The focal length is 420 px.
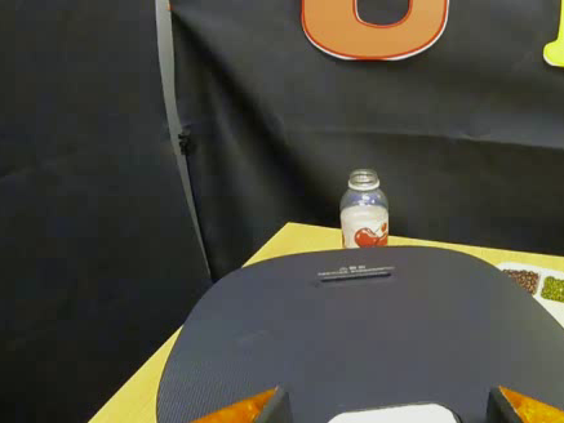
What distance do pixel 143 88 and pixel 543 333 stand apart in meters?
0.842

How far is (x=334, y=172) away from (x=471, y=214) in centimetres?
27.3

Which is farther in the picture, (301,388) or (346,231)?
(346,231)

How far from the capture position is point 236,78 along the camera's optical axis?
799mm

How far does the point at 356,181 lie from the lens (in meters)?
0.498

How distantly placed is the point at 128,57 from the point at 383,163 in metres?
0.571

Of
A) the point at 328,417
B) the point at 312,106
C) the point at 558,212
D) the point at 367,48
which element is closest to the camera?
the point at 328,417

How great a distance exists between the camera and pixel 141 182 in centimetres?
84.6

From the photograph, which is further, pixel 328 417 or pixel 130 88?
pixel 130 88

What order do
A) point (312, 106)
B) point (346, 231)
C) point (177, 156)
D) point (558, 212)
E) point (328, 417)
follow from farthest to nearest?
point (177, 156) → point (312, 106) → point (558, 212) → point (346, 231) → point (328, 417)

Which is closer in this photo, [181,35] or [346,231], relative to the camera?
[346,231]

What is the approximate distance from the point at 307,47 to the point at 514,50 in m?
0.376

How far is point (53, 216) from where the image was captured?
696mm

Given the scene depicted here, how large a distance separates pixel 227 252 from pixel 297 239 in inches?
12.83

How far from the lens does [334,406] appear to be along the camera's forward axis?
0.153m

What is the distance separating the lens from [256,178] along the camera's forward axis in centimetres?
88.8

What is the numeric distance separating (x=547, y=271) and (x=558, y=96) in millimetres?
343

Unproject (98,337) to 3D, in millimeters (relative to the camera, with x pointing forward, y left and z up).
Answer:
(797, 418, -289)

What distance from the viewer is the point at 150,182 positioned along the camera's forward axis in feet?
2.831

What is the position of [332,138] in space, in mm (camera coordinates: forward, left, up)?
(761, -90, 156)

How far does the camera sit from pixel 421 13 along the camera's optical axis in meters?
0.618

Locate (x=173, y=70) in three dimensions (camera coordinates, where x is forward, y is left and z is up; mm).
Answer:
(839, 256, 343)

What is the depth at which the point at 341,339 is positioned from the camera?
0.194 metres
